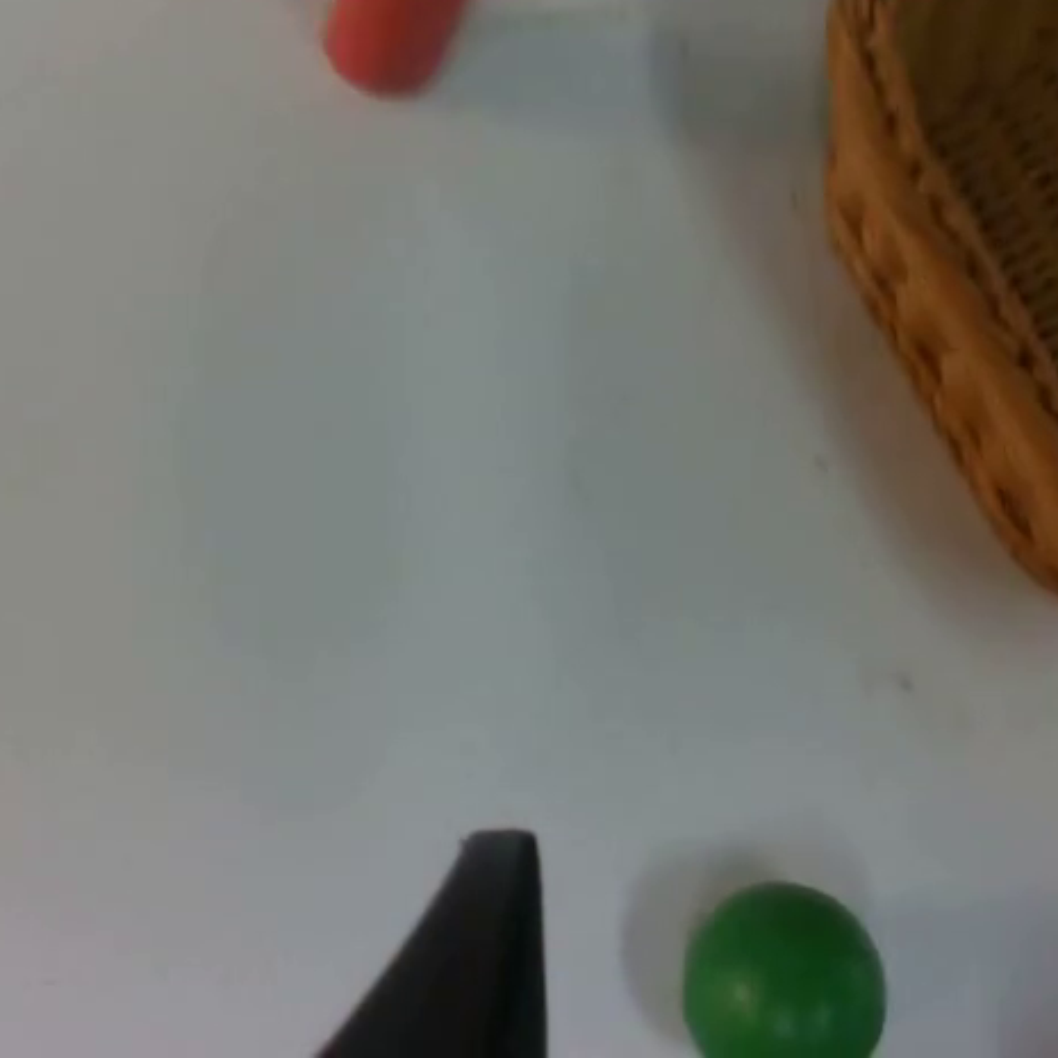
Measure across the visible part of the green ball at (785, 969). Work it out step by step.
Real span ≈ 4.1 cm
Opposite edges: (683, 969), (881, 969)
Apparent span = 881 - 683 = 198 px
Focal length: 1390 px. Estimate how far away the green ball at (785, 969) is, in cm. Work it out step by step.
Depth = focal length * real span / apparent span = 1390 * 4.1 / 198 = 28.8 cm
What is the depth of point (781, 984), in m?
0.28
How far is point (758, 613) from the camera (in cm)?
33.6
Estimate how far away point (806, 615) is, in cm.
34.0
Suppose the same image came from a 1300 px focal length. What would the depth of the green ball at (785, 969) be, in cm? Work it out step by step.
Depth = focal length * real span / apparent span = 1300 * 4.1 / 198 = 26.9 cm
